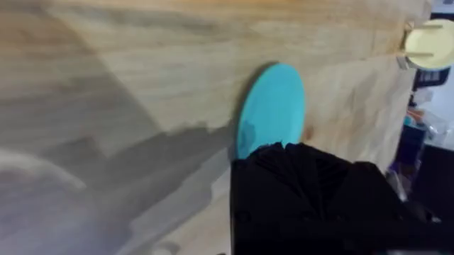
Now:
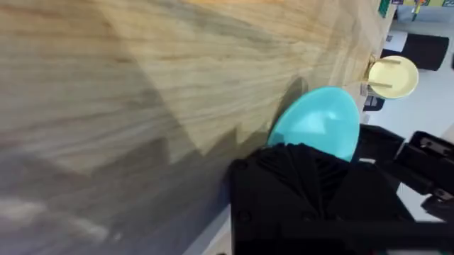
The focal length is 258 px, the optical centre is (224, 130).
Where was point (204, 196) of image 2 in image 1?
[166, 167]
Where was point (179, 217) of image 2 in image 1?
[139, 183]
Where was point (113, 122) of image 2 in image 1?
[45, 102]
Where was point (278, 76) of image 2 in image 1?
[239, 57]
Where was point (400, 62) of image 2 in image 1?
[442, 26]
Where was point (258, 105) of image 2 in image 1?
[217, 85]
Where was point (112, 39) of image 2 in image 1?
[28, 41]
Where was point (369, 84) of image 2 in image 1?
[407, 56]
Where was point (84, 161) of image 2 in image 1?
[25, 131]
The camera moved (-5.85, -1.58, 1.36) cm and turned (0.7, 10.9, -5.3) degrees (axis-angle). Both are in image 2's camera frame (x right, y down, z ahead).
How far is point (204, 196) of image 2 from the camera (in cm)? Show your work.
In image 1: (166, 167)
Lens distortion: small
With the camera's turn undone = (166, 167) rotated by (-0.7, -10.9, 5.3) degrees = (108, 165)
Disparity in x = 108 - 204 = -96 px
Pixels from centre = 108 - 224 = -116 px
Depth = (focal length * move right - pixels from centre * move ahead) / disparity = (258 * (-5.85) - (-116) * 1.36) / (-96) = (-1509.3 - (-157.76)) / (-96) = -1351.54 / (-96) = 14.1 cm
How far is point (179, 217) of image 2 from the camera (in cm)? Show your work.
In image 1: (139, 183)
Lens distortion: small
With the camera's turn undone = (139, 183) rotated by (-0.7, -10.9, 5.3) degrees = (75, 180)
Disparity in x = 75 - 179 = -104 px
Pixels from centre = 75 - 224 = -149 px
Depth = (focal length * move right - pixels from centre * move ahead) / disparity = (258 * (-5.85) - (-149) * 1.36) / (-104) = (-1509.3 - (-202.64)) / (-104) = -1306.66 / (-104) = 12.6 cm
